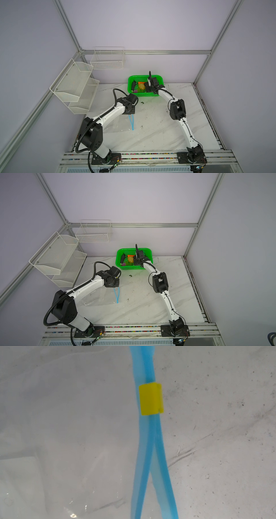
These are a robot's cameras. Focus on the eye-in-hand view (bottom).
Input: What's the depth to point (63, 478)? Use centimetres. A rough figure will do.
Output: I'd say 19 centimetres.
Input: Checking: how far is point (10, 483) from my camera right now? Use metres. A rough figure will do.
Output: 0.20 metres from the camera.
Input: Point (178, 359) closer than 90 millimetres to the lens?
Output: no
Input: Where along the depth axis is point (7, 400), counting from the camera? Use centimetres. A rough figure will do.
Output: It's 20 centimetres away.
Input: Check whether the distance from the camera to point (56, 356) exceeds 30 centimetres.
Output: no
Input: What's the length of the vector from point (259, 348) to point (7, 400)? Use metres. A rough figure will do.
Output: Looks like 0.25 metres.
